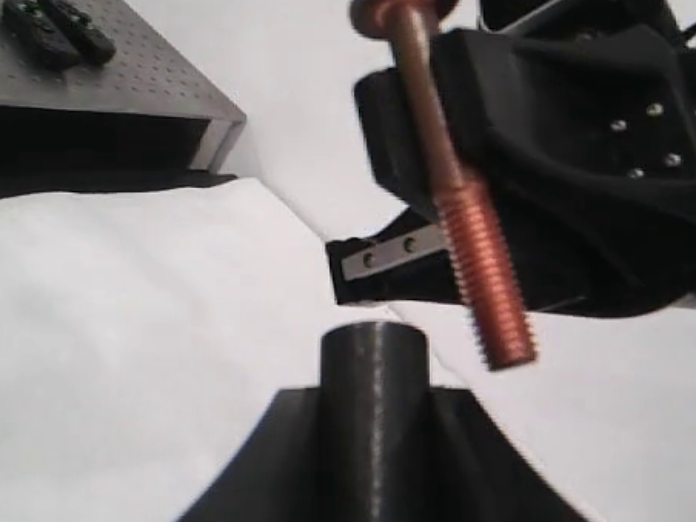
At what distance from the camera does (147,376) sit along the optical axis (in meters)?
0.540

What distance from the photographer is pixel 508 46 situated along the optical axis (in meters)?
0.136

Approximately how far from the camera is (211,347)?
1.979 ft

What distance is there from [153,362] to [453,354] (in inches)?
13.61

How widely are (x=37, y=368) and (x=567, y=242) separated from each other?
0.424 metres

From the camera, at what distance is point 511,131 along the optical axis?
129 millimetres

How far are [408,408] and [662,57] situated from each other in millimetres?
94

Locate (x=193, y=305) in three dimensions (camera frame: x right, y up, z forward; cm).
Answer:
(-12.7, -3.7, 63.0)

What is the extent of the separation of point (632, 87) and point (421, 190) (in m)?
0.057

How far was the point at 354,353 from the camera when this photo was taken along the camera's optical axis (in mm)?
112

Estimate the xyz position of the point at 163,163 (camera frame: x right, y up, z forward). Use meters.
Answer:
(-0.197, 0.104, 0.816)

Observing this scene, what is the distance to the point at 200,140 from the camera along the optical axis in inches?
32.98

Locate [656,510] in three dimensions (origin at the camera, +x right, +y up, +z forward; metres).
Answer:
(0.285, -0.230, 0.708)

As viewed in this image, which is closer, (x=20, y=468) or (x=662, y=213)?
(x=662, y=213)

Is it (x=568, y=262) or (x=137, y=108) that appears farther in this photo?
(x=137, y=108)

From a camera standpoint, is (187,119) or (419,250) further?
(187,119)

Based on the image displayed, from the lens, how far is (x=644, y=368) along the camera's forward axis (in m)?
0.693

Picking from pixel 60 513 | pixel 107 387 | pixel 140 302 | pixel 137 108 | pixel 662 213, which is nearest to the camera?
pixel 662 213

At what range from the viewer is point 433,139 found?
0.413ft

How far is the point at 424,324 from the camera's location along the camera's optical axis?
2.637 ft

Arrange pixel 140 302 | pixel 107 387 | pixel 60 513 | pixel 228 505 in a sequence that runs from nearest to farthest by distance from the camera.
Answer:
pixel 228 505, pixel 60 513, pixel 107 387, pixel 140 302

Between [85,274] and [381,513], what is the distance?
52.6 centimetres
